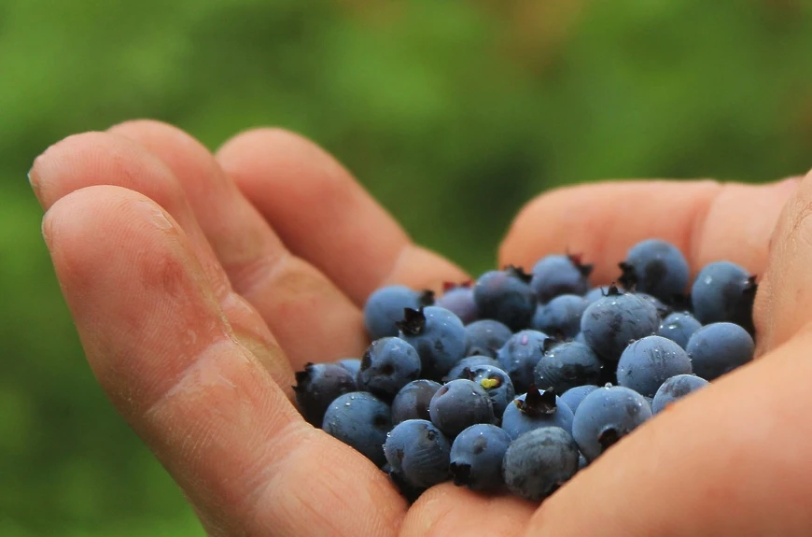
Q: distance between the blueberry at (608, 418) and the pile of blueberry at (529, 370)? In centimetres, please. -> Straight line: 3.2 cm.
Answer this for the image: the blueberry at (608, 418) closer to the camera than the pile of blueberry at (529, 370)? True or false? -> True.
Which is further into the scene, pixel (679, 234) or pixel (221, 447)? -> It would be pixel (679, 234).
